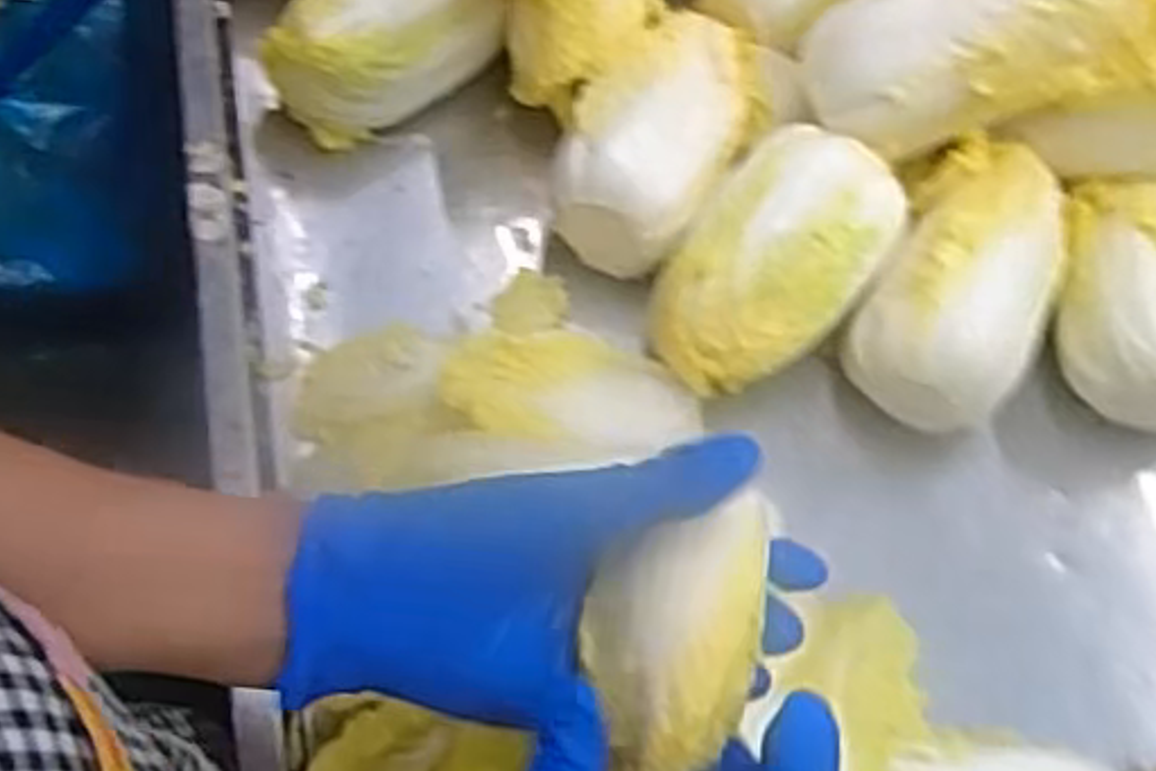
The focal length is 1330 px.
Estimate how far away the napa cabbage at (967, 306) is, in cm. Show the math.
Opposite edges: (1037, 156), (898, 425)
True size: about 13.8 cm
Apparent size = sqrt((1037 - 898)^2 + (425 - 156)^2) = 303 px
Distance from the camera = focal length * true size / apparent size = 1330 * 13.8 / 303 = 60.6 cm
